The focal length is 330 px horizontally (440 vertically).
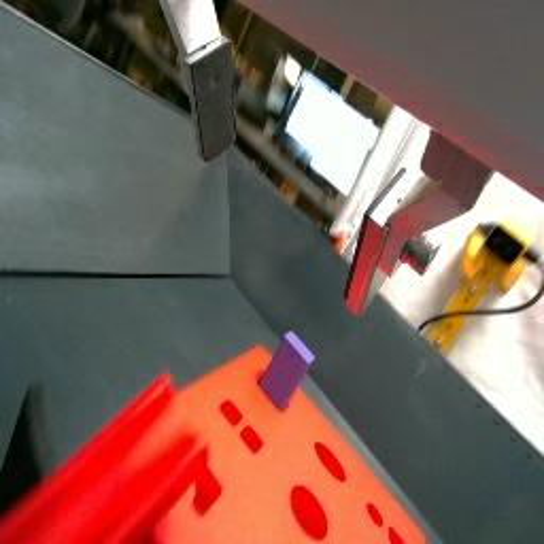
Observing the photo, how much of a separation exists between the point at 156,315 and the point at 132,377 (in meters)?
0.097

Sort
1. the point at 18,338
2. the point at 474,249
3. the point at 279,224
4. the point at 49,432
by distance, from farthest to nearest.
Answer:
the point at 279,224
the point at 474,249
the point at 18,338
the point at 49,432

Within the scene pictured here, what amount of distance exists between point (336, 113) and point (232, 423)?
1.527 meters

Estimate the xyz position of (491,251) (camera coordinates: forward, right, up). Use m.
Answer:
(0.484, 0.333, 0.022)

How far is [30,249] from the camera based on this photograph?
32.7 cm

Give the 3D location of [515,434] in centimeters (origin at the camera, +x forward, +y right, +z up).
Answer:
(43.0, 32.7, -16.0)

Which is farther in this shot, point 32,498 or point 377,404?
point 377,404

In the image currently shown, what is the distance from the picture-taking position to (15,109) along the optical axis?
33.2cm

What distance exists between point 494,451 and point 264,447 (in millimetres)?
347

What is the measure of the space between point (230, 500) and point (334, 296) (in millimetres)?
351

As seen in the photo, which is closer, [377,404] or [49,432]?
[49,432]

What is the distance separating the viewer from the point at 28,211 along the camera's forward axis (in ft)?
1.082

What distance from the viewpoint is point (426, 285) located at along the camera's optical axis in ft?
1.892

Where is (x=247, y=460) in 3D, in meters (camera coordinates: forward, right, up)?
(0.263, -0.015, -0.112)

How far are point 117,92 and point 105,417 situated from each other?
12.94 inches

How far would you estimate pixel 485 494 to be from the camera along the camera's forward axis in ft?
1.419

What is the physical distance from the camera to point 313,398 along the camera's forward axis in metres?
0.494

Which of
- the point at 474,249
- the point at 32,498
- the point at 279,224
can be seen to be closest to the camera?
the point at 32,498

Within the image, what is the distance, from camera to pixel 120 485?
0.149 m

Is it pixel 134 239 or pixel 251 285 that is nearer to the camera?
pixel 134 239

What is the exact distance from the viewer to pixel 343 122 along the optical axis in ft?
5.225

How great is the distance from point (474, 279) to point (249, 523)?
0.448 meters

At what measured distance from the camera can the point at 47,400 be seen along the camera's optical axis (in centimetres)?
25.6
